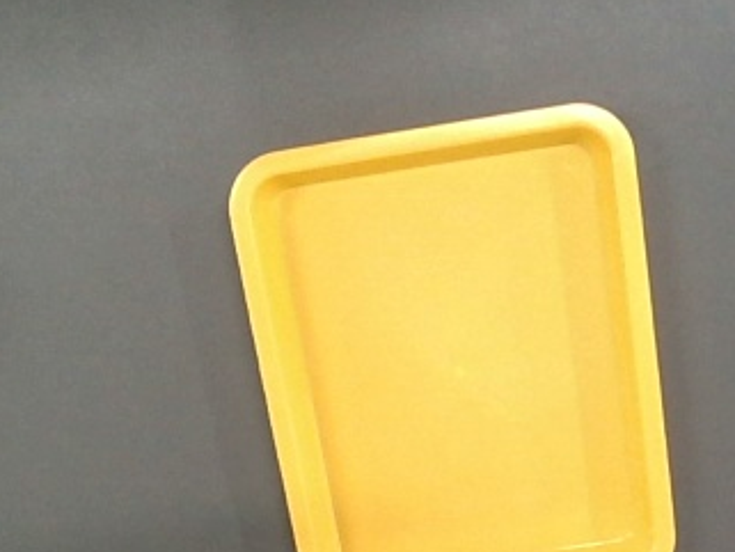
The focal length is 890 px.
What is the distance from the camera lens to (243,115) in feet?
2.056

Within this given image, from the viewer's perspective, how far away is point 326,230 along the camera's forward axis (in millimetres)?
623

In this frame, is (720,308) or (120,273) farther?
(120,273)

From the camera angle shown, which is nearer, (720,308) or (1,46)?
(720,308)

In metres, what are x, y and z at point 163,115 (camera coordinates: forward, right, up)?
(0.633, -0.138, 0.107)

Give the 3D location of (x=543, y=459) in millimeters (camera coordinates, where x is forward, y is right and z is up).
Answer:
(622, 127, -132)

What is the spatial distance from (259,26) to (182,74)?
6.2 cm

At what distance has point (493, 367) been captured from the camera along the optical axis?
620 mm

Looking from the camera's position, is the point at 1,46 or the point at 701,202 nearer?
the point at 701,202

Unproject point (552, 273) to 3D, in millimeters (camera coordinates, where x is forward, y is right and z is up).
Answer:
(610, 128, 1)

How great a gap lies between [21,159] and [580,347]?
0.411 m

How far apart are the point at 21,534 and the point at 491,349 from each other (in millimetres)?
384

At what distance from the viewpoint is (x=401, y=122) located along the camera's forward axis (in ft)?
2.017

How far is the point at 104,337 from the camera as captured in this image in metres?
0.652

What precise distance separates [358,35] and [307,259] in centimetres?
15.3

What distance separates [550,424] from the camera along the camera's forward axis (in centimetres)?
61.9

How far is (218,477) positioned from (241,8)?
0.328 metres

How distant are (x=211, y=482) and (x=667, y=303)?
35.4 centimetres

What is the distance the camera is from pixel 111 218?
0.644 meters

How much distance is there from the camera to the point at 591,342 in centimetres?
61.1

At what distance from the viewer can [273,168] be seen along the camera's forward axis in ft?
1.947
